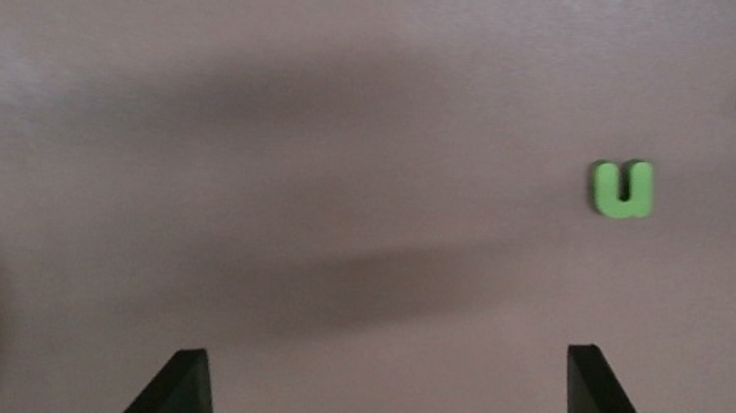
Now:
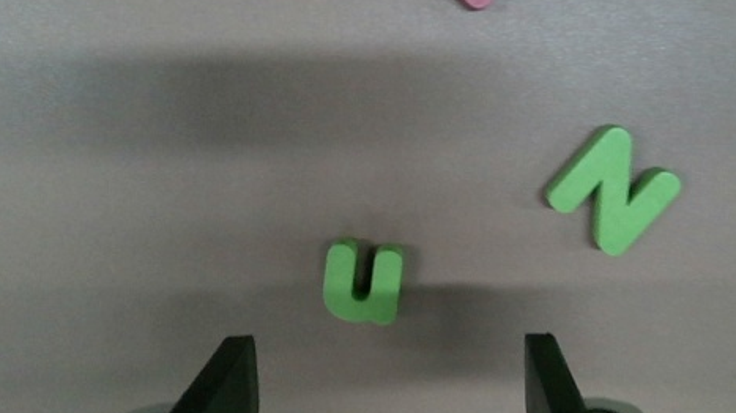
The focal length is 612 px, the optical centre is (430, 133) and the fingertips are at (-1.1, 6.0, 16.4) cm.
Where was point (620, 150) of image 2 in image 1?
out of view
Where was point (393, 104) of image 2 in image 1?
[627, 55]
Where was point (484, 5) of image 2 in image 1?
out of view
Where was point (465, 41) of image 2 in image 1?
[676, 1]
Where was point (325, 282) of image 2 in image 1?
[596, 193]
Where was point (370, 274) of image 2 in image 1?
[629, 181]
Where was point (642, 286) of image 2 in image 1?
out of view
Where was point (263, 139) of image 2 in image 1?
[533, 96]
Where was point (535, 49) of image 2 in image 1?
out of view
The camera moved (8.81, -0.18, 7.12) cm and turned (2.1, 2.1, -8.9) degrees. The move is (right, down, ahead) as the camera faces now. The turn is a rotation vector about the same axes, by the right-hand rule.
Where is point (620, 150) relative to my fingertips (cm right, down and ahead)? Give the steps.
Match in image 1: out of view, so can't triangulate
Depth ≈ 18.2 cm
Right of the camera = (x - centre x) · depth / focal length = (620 - 430) · 18.2 / 612 = 5.7 cm
Down from the camera = (y - centre y) · depth / focal length = (150 - 133) · 18.2 / 612 = 0.5 cm
Offset = (right, down, depth) - fingertips = (5.7, 0.5, 18.2) - (-1.1, 6.0, 16.4) = (6.8, -5.5, 1.8) cm
Between the fingers? no
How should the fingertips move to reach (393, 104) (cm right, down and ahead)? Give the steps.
Match in image 1: (627, 55)
Lens distortion: small
Corrected for the turn = (627, 55) rotated by (-2.1, -2.1, 8.9) degrees = (610, 108)
Shift in x = 610 - 393 = 217 px
Pixels from centre = 610 - 430 = 180 px
Depth = (focal length · move right - pixels from centre · move ahead) / shift = (612 · 8.81 - 180 · 7.12) / 217 = (5391.72 - 1281.6) / 217 = 4110.12 / 217 = 18.9 cm
Right of the camera = (x - centre x) · depth / focal length = (393 - 430) · 18.9 / 612 = -1.1 cm
Down from the camera = (y - centre y) · depth / focal length = (104 - 133) · 18.9 / 612 = -0.9 cm
Offset = (right, down, depth) - fingertips = (-1.1, -0.9, 18.9) - (-1.1, 6.0, 16.4) = (0.0, -6.9, 2.5) cm
Between the fingers? no
